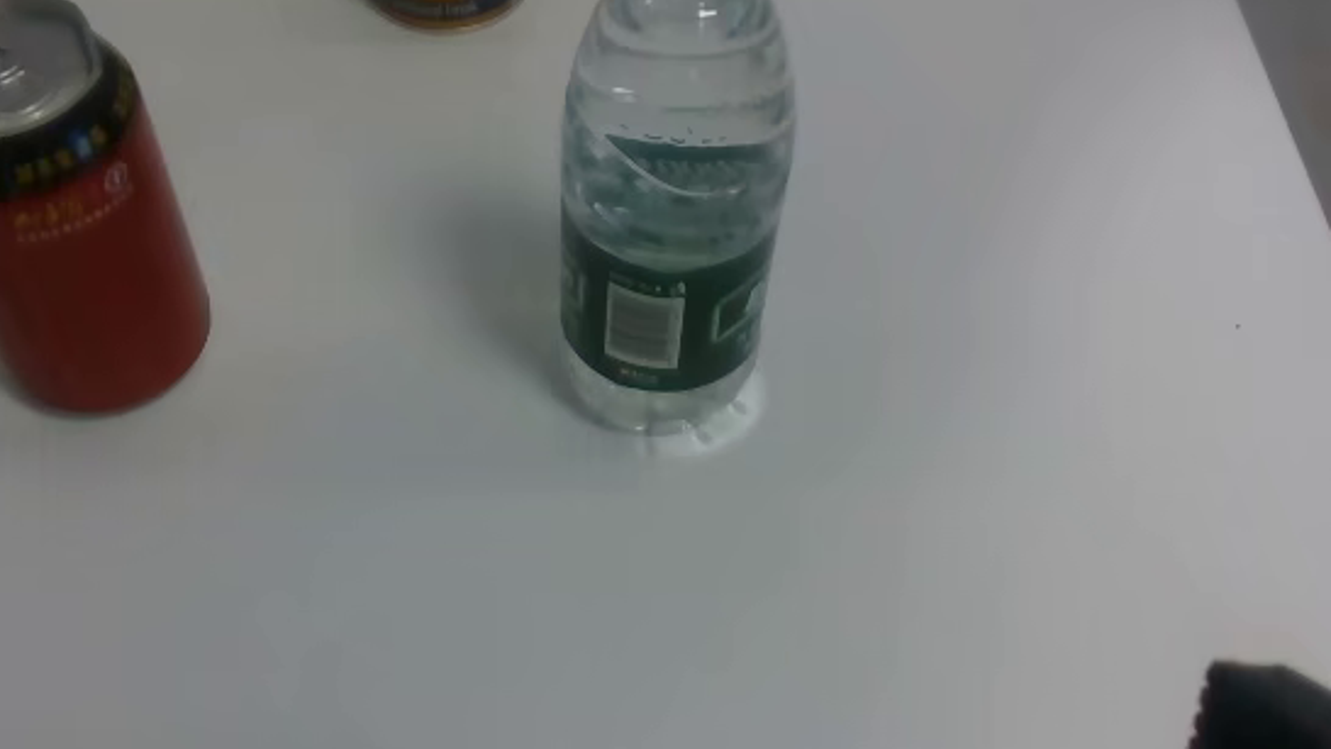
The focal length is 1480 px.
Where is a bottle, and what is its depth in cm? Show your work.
Pixel: (674, 176)
Edges: (561, 127), (790, 143)
Size in the image = sqrt((790 - 561)^2 + (143 - 127)^2) = 230 px
True size ≈ 5.6 cm
Depth = focal length * true size / size in the image = 1480 * 5.6 / 230 = 36.0 cm
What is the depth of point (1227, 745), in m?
0.12
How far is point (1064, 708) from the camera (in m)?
0.39
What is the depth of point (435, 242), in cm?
49.1
